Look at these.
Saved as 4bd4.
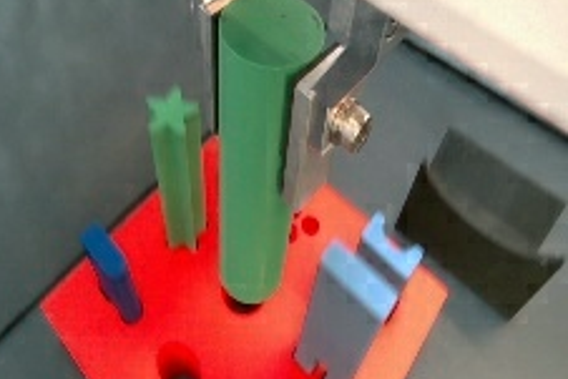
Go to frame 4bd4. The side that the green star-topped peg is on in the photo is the left.
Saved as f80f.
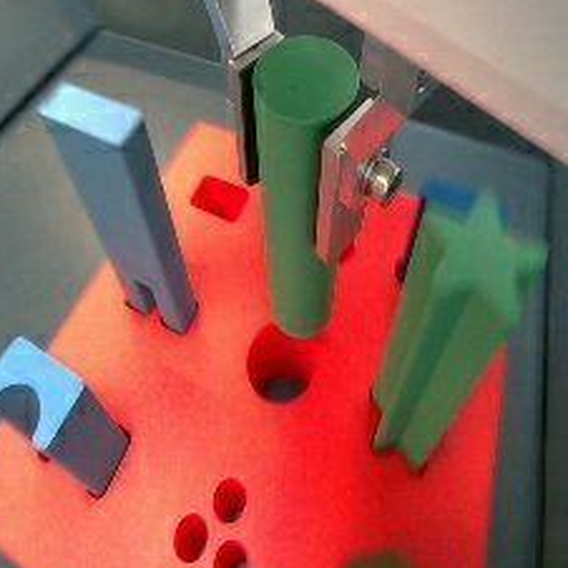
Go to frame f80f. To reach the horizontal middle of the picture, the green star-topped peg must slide left.
